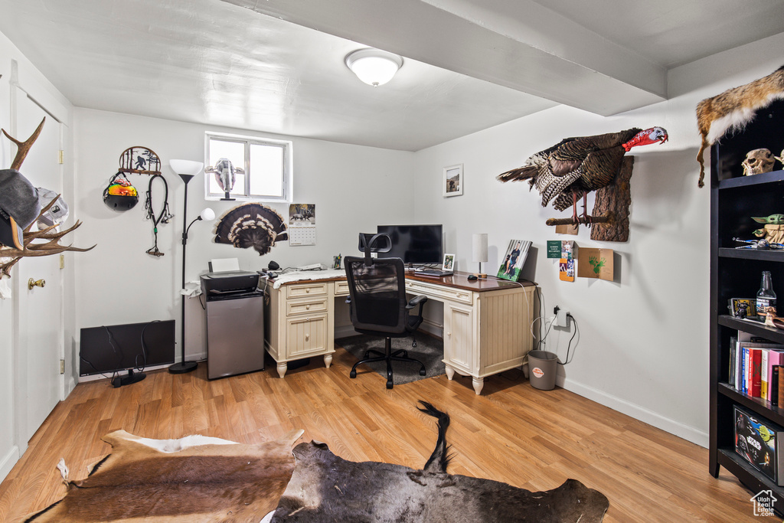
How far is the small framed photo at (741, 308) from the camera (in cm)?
178.4
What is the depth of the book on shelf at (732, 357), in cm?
179.0
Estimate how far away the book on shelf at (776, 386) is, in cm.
159.9
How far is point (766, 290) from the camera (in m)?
1.735
